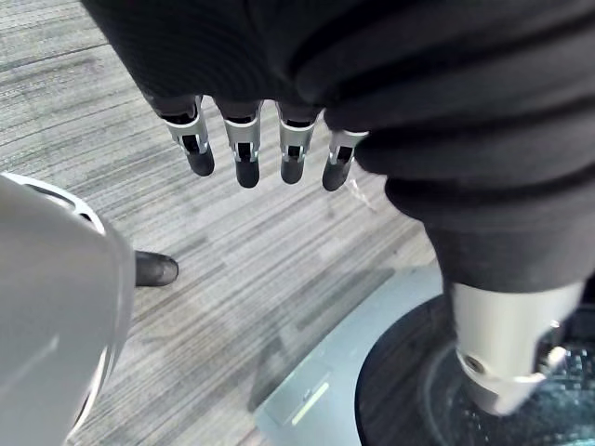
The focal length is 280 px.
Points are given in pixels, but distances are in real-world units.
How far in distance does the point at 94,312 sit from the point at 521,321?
223mm

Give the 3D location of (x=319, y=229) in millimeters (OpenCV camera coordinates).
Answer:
(36, -6, 710)

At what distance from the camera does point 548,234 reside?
6.7cm

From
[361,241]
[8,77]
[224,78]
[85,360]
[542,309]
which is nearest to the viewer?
[224,78]

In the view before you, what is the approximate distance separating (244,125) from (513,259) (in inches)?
4.27

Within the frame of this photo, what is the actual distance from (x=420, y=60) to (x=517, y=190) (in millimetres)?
41

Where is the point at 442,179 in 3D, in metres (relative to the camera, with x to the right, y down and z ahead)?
(0.033, -0.012, 0.068)

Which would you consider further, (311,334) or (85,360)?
(311,334)

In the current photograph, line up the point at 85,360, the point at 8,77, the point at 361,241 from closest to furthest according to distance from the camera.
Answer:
1. the point at 85,360
2. the point at 8,77
3. the point at 361,241

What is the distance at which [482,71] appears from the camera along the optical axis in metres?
0.065

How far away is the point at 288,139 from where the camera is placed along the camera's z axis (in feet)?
0.422

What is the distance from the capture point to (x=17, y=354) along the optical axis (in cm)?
13.8

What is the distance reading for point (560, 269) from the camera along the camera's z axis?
2.93 inches

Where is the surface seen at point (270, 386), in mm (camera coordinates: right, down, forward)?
(-75, 335, 607)

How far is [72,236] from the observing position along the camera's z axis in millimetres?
174

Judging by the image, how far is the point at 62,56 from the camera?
1.735ft

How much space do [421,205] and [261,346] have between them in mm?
609

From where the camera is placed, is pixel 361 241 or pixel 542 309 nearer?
pixel 542 309

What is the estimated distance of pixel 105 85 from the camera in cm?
55.4

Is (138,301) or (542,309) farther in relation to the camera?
(138,301)

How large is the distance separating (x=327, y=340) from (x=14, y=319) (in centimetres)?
61.3

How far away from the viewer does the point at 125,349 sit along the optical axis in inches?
20.25

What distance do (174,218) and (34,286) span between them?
45.0 cm
